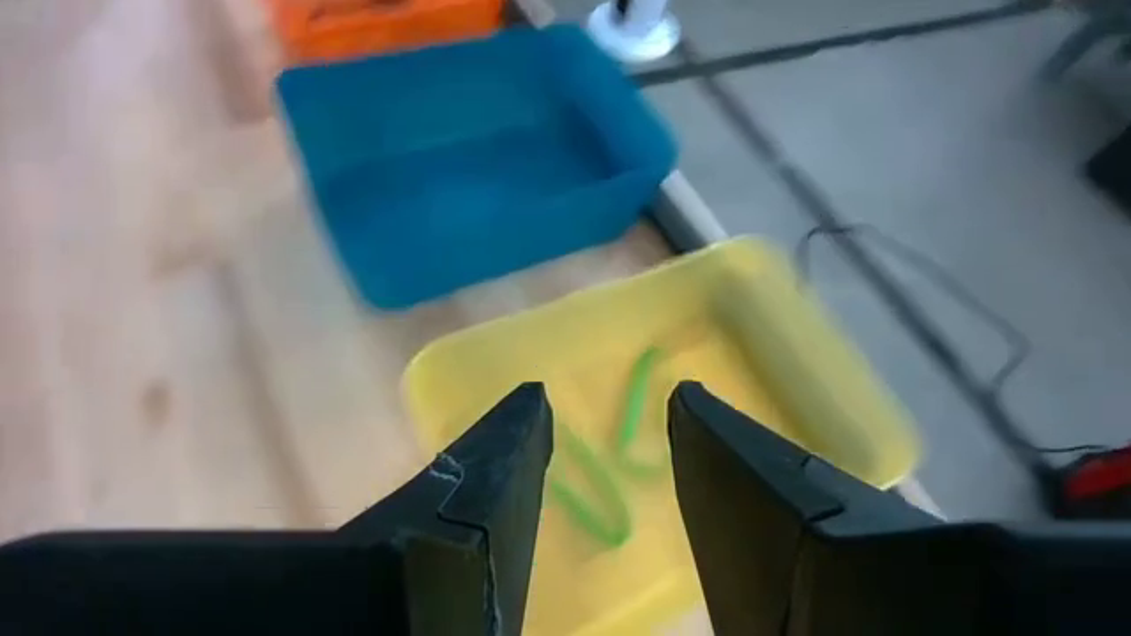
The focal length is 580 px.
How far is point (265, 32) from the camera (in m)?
0.397
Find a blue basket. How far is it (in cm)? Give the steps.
Pixel: (485, 143)
Endpoints: (453, 47), (524, 265)
Size in pixels = sqrt((524 - 453)**2 + (265 - 47)**2) = 229 px
True size ~ 13.3 cm
Distance = focal length * true size / size in pixels = 580 * 13.3 / 229 = 33.7 cm
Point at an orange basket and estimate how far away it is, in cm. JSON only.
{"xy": [331, 29], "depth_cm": 33.1}
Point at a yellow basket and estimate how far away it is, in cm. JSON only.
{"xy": [744, 334], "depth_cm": 31.0}
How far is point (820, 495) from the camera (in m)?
0.065
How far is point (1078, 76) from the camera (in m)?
2.218
